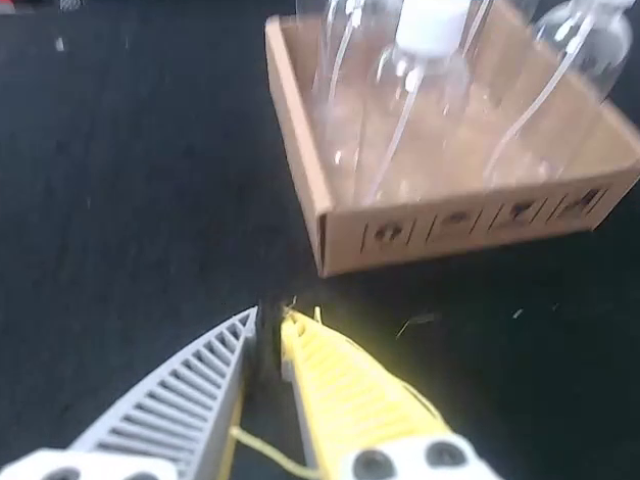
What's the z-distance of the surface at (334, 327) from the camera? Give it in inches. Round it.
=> Estimated at 9in.
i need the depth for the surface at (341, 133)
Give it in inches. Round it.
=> 11in from the camera.
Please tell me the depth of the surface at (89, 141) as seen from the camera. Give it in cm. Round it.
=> The surface at (89, 141) sits about 30cm away.
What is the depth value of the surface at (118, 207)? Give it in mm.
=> 265mm.
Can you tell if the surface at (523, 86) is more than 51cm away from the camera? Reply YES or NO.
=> NO
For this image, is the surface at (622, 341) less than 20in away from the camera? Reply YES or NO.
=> YES
